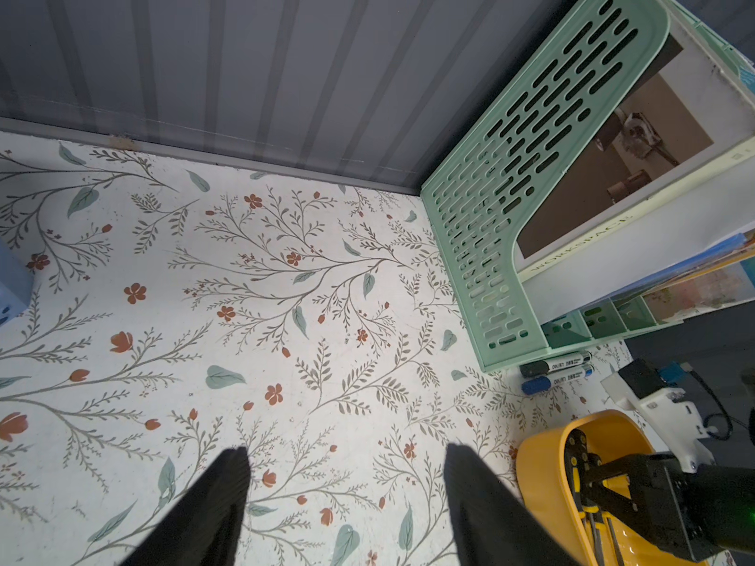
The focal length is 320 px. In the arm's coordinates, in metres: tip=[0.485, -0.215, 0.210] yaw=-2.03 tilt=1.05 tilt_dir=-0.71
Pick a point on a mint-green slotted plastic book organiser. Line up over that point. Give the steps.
Mint-green slotted plastic book organiser: at (493, 195)
Going straight down, the gripper lands at: (246, 473)
Offset right in the image ~ 0.218 m
Offset up in the image ~ 0.255 m
Image right, in the arm's axes = (cos(yaw), sin(yaw)) = (cos(-2.03), sin(-2.03)) = (-0.443, -0.896)
Image up, in the arm's axes = (-sin(yaw), cos(yaw)) = (0.896, -0.443)
Move = offset right * image right + offset up * image up = 0.218 * (-0.443, -0.896) + 0.255 * (0.896, -0.443) = (0.132, -0.308) m
New position = tip + move = (0.485, -0.215) + (0.132, -0.308) = (0.617, -0.523) m
Distance to move = sqrt(0.132**2 + (-0.308)**2) = 0.335 m
Lined up already (within 0.02 m)? 0.335 >= 0.02, so no
